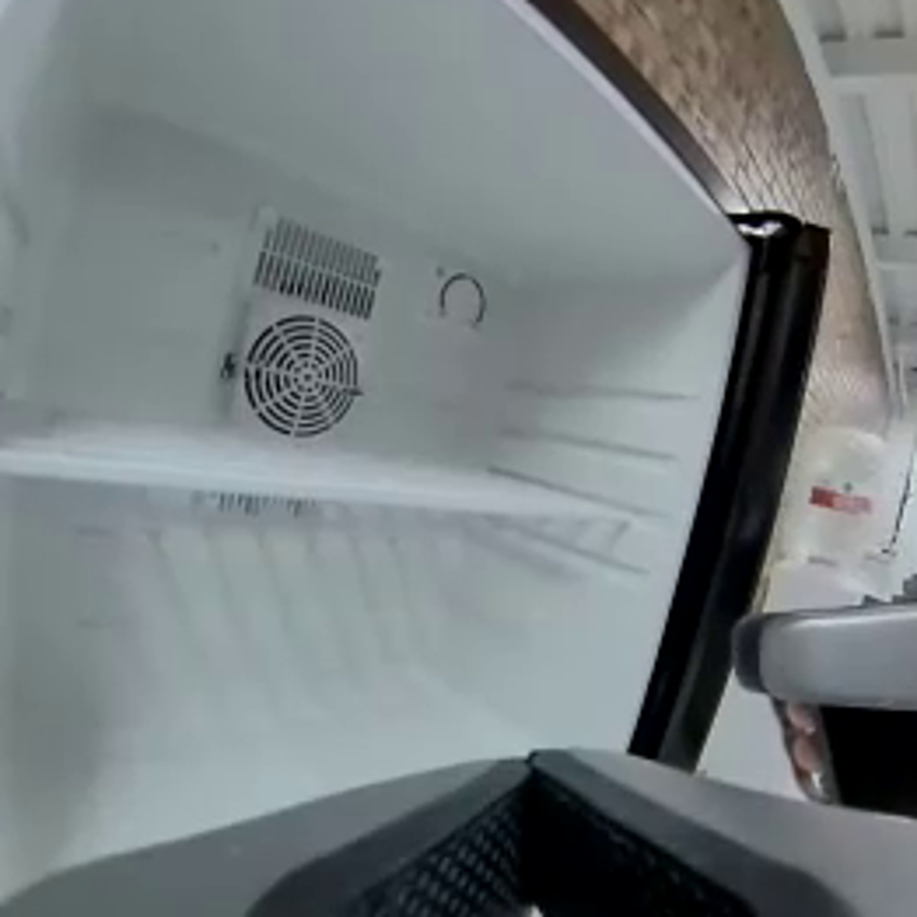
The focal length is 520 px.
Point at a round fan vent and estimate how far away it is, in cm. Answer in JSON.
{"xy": [299, 369], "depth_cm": 33.1}
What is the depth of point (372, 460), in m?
0.384
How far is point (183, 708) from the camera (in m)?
0.313
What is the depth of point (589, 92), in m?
0.187
